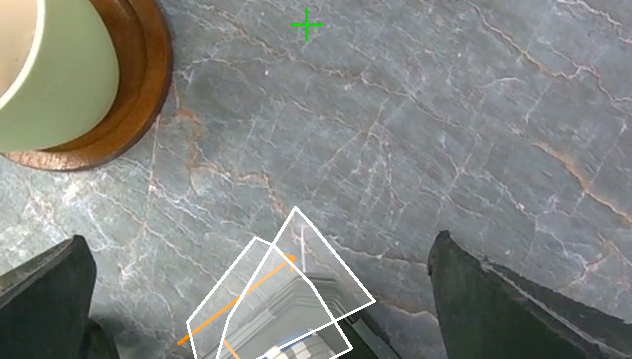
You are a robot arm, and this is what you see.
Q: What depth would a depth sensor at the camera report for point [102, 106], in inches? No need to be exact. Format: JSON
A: {"value_in": 10}
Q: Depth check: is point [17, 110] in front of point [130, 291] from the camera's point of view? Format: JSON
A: {"value": true}
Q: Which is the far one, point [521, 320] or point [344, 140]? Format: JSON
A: {"value": "point [344, 140]"}
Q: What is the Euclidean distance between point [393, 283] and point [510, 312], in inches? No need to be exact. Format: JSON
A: {"value_in": 7}
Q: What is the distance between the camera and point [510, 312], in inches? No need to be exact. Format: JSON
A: {"value_in": 4}
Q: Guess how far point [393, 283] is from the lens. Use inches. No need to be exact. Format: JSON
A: {"value_in": 11}
